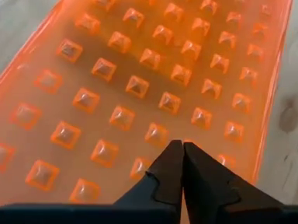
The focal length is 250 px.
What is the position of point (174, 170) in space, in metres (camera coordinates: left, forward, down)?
(-0.008, 0.076, 0.018)

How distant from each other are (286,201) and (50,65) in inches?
6.36

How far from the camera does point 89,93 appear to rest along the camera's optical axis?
12.4 cm

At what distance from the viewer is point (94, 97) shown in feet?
0.409

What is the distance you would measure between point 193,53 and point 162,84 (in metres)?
0.029

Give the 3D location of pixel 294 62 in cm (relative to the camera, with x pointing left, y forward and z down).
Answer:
(-11.7, 19.4, -4.0)

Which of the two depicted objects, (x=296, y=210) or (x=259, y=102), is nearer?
(x=296, y=210)

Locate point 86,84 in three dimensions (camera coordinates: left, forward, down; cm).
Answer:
(3.0, 12.5, -1.4)

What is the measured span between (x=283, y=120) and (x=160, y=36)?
108mm

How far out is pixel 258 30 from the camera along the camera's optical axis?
0.165m

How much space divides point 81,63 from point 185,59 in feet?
0.191

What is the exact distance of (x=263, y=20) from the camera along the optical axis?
169 mm

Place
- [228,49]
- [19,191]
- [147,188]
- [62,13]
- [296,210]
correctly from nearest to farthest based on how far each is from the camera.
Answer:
1. [296,210]
2. [147,188]
3. [19,191]
4. [62,13]
5. [228,49]

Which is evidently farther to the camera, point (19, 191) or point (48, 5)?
point (48, 5)

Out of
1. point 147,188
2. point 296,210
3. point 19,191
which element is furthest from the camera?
point 19,191

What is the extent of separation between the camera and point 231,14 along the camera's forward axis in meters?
0.162

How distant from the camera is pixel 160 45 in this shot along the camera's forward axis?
14.2cm

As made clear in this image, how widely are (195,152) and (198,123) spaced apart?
46 mm

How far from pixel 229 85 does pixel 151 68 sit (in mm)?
49

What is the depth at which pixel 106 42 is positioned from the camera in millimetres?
134

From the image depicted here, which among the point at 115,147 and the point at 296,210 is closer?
the point at 296,210

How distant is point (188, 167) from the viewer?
8.6 cm

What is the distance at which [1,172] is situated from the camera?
10.5 cm
